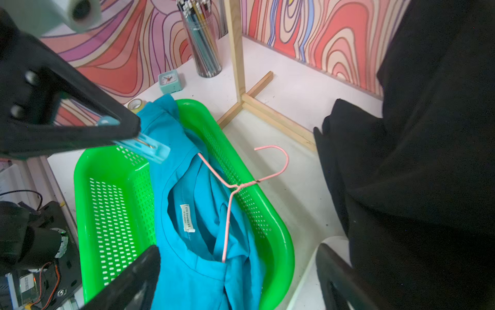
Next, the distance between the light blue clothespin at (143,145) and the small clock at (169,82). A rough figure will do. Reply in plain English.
Around 442 mm, point to point.

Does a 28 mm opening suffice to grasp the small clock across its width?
no

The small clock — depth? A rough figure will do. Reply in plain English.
Close to 519 mm.

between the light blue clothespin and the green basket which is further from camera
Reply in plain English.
The green basket lies farther out.

